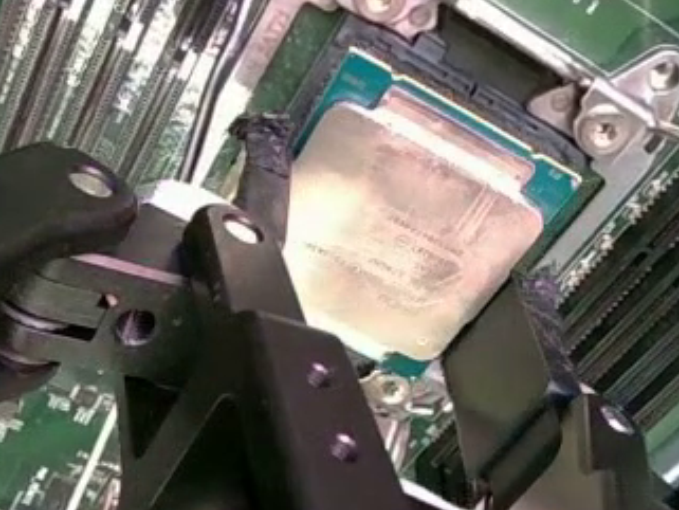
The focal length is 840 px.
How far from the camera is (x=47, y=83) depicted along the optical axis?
0.488ft

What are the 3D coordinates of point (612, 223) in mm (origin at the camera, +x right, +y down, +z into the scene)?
(53, -6, 165)

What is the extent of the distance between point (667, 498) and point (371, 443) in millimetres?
57

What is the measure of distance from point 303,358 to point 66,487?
0.486 ft

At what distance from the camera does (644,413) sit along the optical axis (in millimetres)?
189

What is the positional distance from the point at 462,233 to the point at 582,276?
40mm

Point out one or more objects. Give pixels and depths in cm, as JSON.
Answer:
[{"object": "cpu", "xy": [409, 214], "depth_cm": 14.3}]

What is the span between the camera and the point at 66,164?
105 mm

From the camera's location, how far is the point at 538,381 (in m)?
0.13

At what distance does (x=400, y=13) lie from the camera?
0.14m

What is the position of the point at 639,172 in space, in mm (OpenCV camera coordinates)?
(56, -15, 158)

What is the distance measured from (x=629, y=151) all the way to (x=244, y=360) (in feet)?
0.32

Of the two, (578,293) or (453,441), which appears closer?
(578,293)

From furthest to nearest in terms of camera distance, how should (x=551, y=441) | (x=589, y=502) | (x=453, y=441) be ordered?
(x=453, y=441) → (x=551, y=441) → (x=589, y=502)

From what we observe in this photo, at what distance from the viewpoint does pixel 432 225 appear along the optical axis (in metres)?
0.14

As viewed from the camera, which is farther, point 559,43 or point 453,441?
point 453,441

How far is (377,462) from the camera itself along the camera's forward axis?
0.256 feet

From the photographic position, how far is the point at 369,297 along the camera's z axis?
0.493ft
